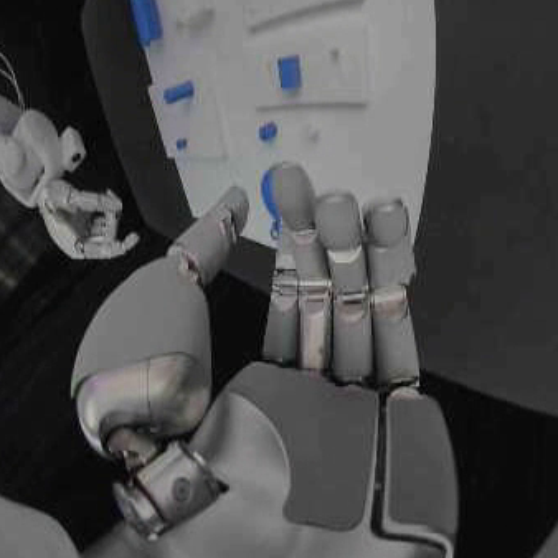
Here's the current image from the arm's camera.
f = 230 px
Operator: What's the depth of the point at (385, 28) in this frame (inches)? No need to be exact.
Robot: 4
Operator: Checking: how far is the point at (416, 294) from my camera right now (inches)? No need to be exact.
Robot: 9
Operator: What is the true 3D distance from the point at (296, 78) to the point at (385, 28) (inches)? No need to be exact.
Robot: 3
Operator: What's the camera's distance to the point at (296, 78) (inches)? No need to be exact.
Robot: 6
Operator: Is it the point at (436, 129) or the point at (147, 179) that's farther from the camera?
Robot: point at (147, 179)
